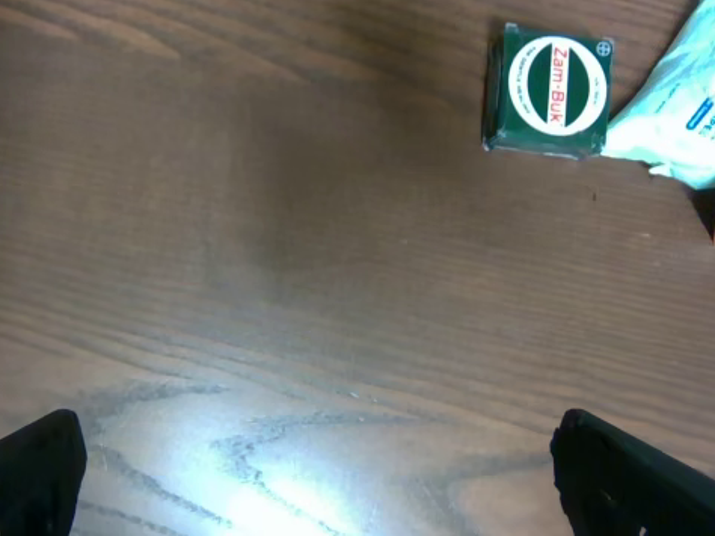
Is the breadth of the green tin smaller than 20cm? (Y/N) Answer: Y
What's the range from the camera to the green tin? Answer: 26.5cm
